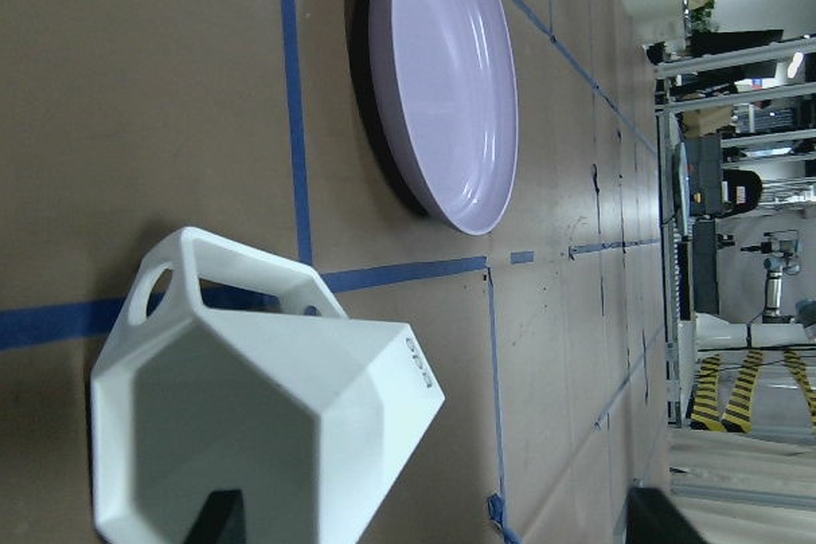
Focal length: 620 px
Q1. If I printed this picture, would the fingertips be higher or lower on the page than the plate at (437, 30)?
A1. In the picture, the fingertips appear lower than the plate at (437, 30).

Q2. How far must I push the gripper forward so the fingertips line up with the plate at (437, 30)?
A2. That'd be 10.2 in.

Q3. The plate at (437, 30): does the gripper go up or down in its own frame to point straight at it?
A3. Go up.

